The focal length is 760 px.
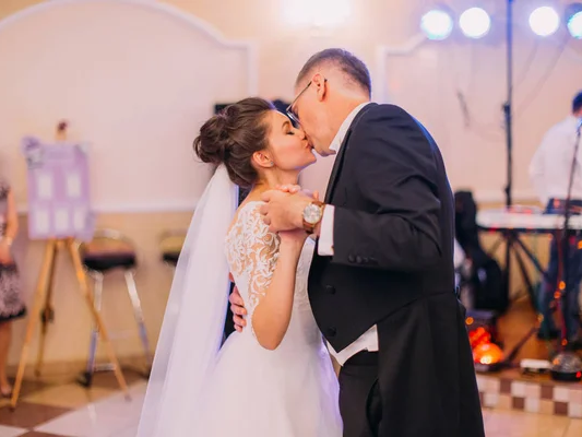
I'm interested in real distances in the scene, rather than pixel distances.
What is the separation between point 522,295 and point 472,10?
2510 millimetres

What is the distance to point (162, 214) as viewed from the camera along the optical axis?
17.7 feet

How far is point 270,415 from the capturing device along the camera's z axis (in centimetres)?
203

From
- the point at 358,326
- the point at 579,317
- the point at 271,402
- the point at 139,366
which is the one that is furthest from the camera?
the point at 139,366

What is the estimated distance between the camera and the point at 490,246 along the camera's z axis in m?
6.62

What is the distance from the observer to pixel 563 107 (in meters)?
6.39

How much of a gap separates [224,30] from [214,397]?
382cm

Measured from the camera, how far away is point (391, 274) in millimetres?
1716

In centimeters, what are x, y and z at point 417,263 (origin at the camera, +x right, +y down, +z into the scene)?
(26, 9, 156)

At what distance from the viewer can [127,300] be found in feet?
17.5

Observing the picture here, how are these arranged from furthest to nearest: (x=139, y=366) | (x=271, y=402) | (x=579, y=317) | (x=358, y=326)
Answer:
(x=139, y=366)
(x=579, y=317)
(x=271, y=402)
(x=358, y=326)

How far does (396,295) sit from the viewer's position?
5.64 ft

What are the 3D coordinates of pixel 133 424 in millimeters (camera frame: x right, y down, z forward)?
(-871, 1140, 4177)

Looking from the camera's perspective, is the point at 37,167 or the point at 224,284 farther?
the point at 37,167

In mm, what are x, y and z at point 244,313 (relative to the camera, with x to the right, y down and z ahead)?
(-132, 265, 2120)

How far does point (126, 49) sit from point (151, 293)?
5.64 feet

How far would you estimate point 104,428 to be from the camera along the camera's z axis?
412cm

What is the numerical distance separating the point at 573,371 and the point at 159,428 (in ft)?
9.41

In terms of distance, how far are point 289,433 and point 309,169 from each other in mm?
3518

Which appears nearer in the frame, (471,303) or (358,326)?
(358,326)

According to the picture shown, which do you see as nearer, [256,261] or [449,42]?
[256,261]

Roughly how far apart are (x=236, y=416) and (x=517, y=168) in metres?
4.96

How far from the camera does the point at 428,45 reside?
610 centimetres
